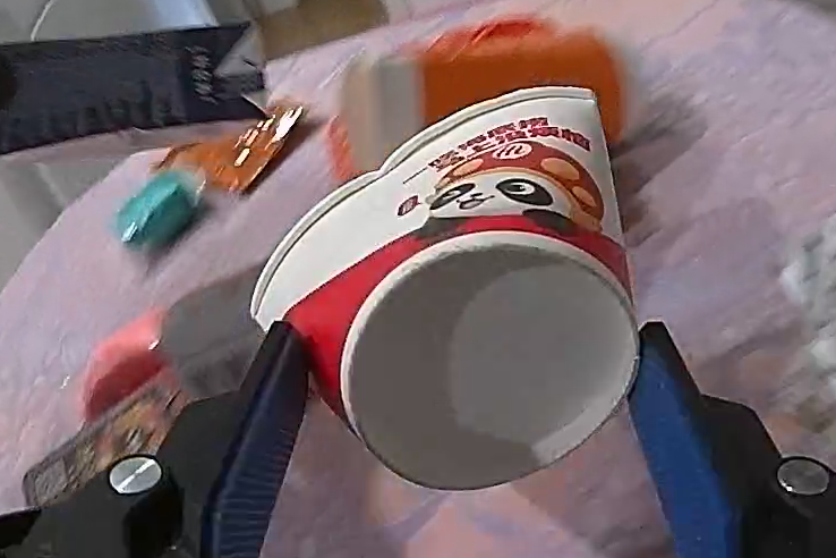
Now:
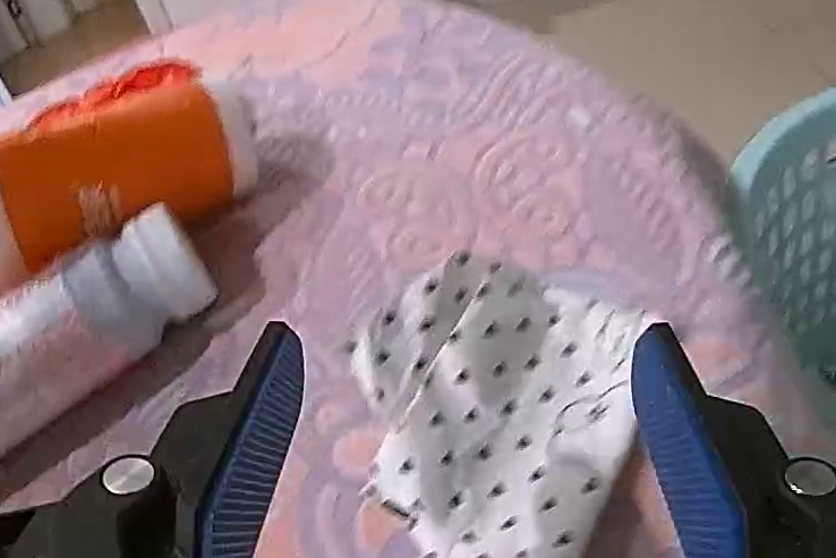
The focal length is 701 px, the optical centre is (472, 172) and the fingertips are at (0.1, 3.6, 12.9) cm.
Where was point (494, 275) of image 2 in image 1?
out of view
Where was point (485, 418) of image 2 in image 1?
out of view
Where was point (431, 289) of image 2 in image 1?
out of view
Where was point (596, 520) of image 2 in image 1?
out of view
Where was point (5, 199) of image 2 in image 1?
[424, 110]
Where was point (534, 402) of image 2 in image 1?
out of view
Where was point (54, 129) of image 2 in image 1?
[480, 55]
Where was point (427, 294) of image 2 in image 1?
out of view
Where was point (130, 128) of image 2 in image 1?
[548, 62]
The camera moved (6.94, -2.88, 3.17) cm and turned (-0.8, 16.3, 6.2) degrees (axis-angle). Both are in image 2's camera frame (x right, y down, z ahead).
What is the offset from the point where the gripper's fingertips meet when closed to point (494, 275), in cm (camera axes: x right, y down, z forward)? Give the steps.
Same point in image 1: out of view, so can't triangulate
Estimated depth ≈ 20.0 cm
Right of the camera = (x − centre x) × depth / focal length = (494 − 472) × 20.0 / 701 = 0.6 cm
Down from the camera = (y − centre y) × depth / focal length = (275 − 172) × 20.0 / 701 = 2.9 cm
Offset = (right, down, depth) − fingertips = (0.6, 2.9, 20.0) − (0.1, 3.6, 12.9) = (0.5, -0.7, 7.1) cm
Between the fingers? no
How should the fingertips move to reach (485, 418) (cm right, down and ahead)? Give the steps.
Same point in image 1: out of view, so can't triangulate
Estimated depth ≈ 17.7 cm
Right of the camera ≈ 0.3 cm
Down from the camera ≈ 6.5 cm
Offset = (right, down, depth) − fingertips = (0.3, 6.5, 17.7) − (0.1, 3.6, 12.9) = (0.2, 2.9, 4.8) cm
Between the fingers? no
